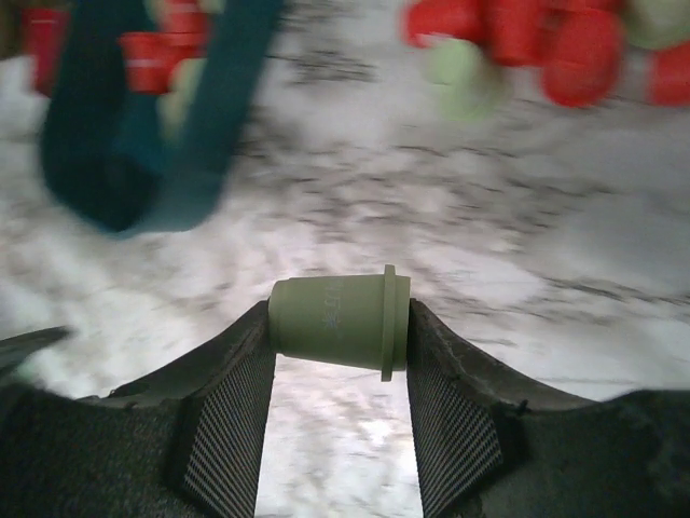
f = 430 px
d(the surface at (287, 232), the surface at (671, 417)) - 276 mm.
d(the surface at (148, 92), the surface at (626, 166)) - 345 mm.
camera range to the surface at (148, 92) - 346 mm.
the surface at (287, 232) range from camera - 299 mm.
